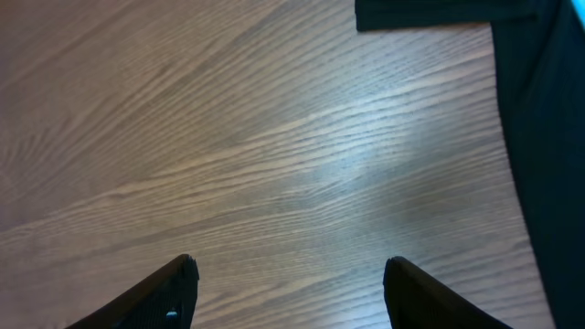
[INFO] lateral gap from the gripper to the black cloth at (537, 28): Right: 193 mm
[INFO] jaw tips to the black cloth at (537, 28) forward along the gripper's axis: 183 mm
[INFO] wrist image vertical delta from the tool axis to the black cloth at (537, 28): Up: 71 mm
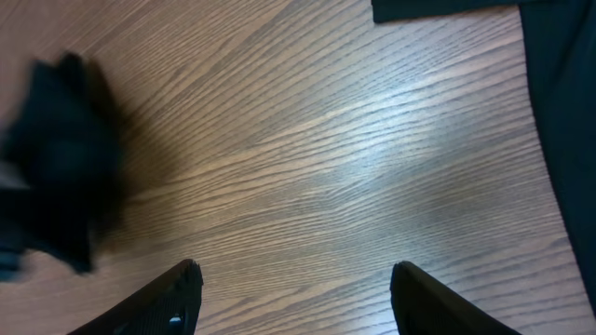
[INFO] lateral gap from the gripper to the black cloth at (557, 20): Right: 193 mm
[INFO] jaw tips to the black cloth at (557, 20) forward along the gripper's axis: 177 mm
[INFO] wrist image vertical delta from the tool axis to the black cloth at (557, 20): Up: 78 mm
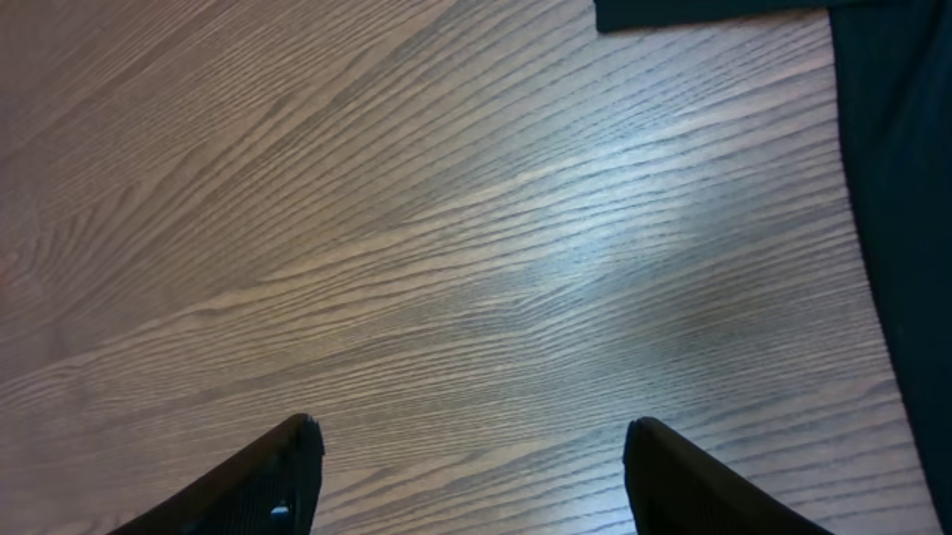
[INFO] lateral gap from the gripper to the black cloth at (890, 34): Right: 193 mm
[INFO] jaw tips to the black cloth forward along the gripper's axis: 176 mm
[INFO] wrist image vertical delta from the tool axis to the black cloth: Up: 76 mm
